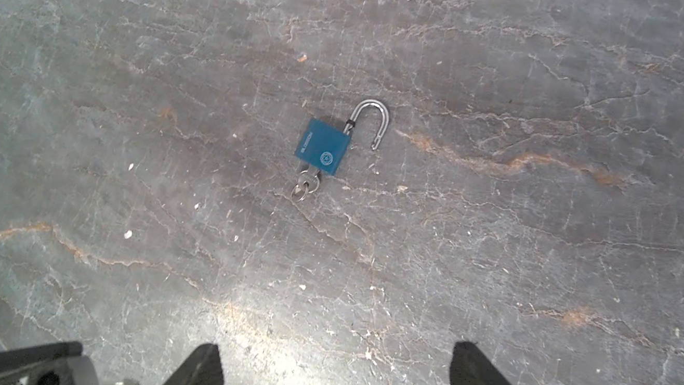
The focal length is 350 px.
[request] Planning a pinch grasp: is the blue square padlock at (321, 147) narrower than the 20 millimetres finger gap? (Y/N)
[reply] N
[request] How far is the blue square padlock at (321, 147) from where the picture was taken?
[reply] 29.1 centimetres
